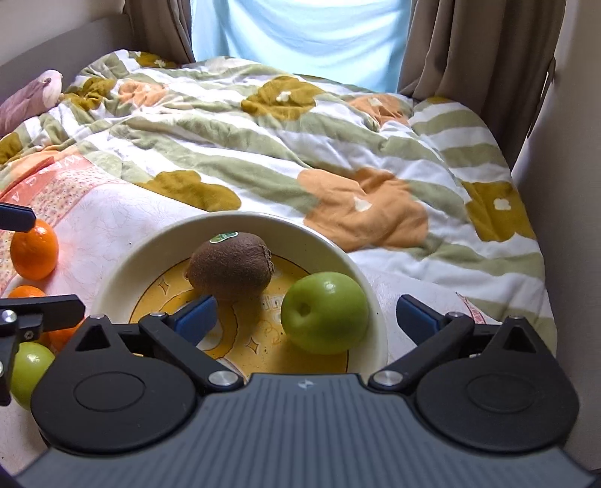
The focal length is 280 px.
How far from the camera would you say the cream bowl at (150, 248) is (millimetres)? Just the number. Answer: 198
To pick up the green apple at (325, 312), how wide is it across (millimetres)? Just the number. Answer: 53
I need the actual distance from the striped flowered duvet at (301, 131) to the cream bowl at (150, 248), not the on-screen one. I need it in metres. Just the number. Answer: 0.572
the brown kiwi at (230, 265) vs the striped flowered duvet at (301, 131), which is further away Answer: striped flowered duvet
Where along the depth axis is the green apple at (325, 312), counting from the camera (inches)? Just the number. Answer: 5.9
